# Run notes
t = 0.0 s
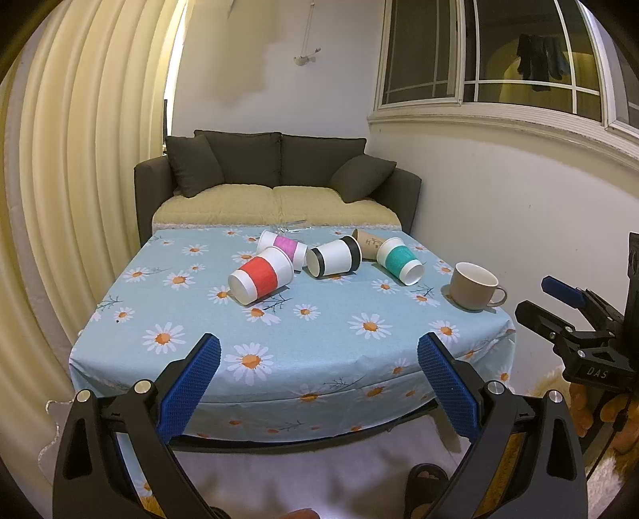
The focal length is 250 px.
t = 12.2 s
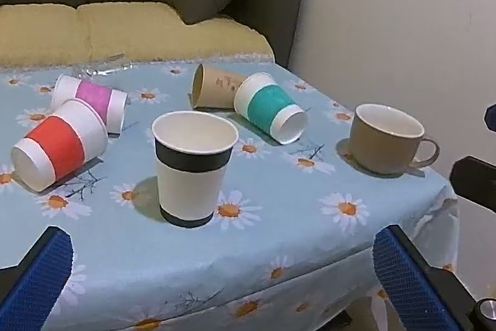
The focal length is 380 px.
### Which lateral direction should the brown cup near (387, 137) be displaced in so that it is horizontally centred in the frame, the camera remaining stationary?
Left.

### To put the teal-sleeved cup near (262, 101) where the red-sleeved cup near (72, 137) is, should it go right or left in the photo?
Left.

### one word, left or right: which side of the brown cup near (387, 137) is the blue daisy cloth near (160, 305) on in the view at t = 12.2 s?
Left.

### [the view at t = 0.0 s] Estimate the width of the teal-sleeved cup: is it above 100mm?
No.

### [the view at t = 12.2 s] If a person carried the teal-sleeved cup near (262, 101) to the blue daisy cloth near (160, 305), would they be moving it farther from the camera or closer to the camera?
Closer.

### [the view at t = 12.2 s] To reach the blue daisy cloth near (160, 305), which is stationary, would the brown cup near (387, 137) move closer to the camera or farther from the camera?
Closer.

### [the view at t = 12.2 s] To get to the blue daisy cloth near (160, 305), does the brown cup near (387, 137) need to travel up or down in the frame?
Down.

